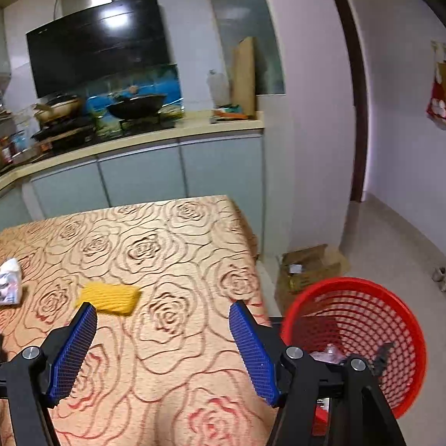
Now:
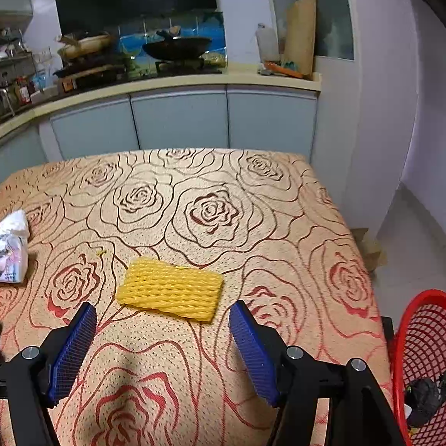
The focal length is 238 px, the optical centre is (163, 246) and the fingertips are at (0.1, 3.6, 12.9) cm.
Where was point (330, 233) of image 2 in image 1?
[229, 252]
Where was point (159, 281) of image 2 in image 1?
[99, 293]
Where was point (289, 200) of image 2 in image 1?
[201, 234]
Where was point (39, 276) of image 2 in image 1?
[29, 300]
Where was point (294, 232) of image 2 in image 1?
[199, 255]
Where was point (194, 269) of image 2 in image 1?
[121, 284]
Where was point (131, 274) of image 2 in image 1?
[84, 291]
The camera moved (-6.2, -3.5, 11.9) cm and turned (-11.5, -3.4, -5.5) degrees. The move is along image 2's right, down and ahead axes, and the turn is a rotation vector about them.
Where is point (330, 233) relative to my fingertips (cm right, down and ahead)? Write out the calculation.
Same point in image 1: (229, 252)
Lens distortion: too large to triangulate
Depth by eye ≈ 21.1 cm
Right of the camera ≈ 18.2 cm
Down from the camera ≈ -1.5 cm
Offset = (right, down, depth) - fingertips = (18.2, -1.5, 21.1) - (0.1, 3.6, 12.9) = (18.1, -5.1, 8.2) cm
Between the fingers? no
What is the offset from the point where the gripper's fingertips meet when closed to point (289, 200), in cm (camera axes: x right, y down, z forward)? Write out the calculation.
Same point in image 1: (201, 234)
Lens distortion: too large to triangulate
Depth by eye ≈ 25.9 cm
Right of the camera ≈ 15.4 cm
Down from the camera ≈ -5.7 cm
Offset = (right, down, depth) - fingertips = (15.4, -5.7, 25.9) - (0.1, 3.6, 12.9) = (15.3, -9.3, 13.0) cm
Between the fingers? no
